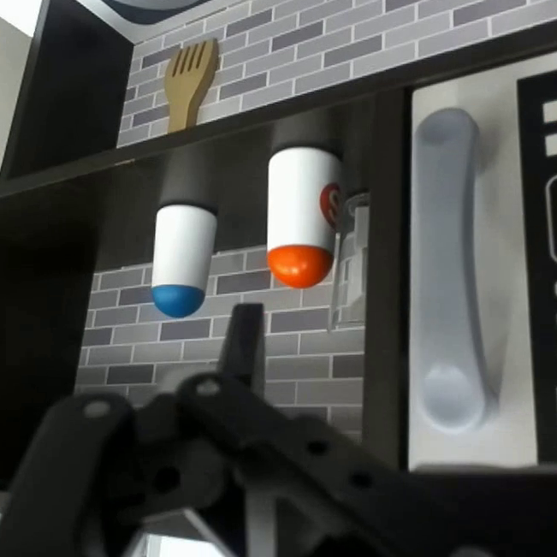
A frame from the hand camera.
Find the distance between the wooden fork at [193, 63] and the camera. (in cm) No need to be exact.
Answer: 49 centimeters
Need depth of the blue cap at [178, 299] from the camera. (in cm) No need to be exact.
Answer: 33 centimeters
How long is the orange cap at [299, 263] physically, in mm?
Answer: 26 millimeters
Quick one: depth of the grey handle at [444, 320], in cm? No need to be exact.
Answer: 17 centimeters
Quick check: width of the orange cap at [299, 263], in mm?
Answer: 18 millimeters
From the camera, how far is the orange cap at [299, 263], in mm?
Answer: 263 millimeters
